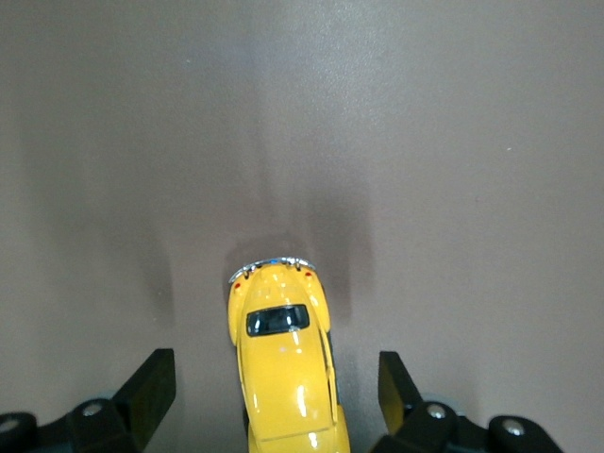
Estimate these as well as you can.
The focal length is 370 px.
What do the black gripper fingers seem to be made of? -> They seem to be made of black plastic, with metal screws.
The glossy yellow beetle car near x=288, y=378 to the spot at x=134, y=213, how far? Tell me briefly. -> The distance is about 10.4 centimeters.
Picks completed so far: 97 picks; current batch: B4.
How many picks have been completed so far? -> 97 picks
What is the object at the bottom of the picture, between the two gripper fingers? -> It is a yellow toy car.
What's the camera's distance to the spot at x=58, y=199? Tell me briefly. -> Maybe 17.1 centimeters.
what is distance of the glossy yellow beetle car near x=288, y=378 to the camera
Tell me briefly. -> Looks like 14.8 centimeters.
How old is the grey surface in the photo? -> I can't tell how old the surface is from a photo.
